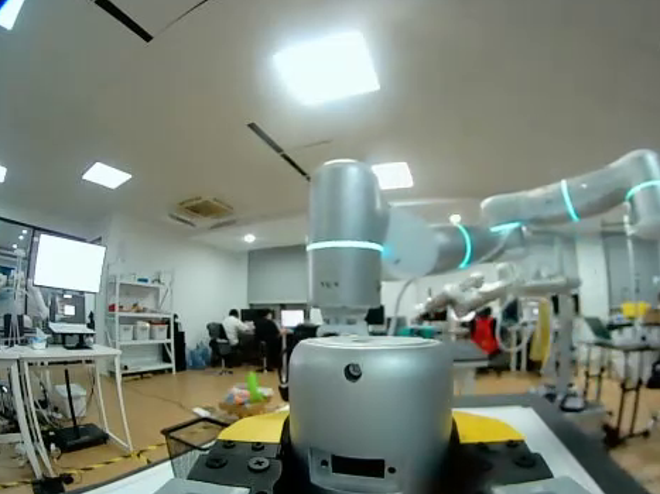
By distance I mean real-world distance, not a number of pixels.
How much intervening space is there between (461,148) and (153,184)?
3.683 metres

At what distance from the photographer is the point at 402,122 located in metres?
2.470

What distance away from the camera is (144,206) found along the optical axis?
4015 mm

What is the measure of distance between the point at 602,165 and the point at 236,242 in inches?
239.74

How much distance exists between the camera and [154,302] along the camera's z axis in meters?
4.435

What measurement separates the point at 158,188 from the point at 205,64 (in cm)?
230.6

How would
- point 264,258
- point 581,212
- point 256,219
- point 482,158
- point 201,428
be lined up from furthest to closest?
point 264,258, point 256,219, point 482,158, point 581,212, point 201,428

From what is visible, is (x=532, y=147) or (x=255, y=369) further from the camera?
(x=255, y=369)

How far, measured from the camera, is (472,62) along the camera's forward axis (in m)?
1.655

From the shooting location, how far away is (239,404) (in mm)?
2290

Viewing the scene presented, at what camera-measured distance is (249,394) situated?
8.003ft

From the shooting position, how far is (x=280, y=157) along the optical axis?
10.135 feet

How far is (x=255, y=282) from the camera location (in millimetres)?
5811

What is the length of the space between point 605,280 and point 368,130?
180.58 inches

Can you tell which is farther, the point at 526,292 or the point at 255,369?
the point at 255,369

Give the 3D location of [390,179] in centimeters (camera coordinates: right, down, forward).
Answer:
(71.6, -82.6, 353.0)

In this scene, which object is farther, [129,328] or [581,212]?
[129,328]

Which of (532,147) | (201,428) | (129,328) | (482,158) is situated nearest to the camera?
(201,428)

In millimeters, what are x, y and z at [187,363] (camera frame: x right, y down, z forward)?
(-2597, 1937, 4586)

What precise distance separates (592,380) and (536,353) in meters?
1.308

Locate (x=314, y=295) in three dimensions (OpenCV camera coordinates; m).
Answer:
(-0.019, 0.059, 0.361)

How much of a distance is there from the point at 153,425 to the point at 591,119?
4788 mm

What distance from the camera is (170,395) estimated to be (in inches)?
114.77
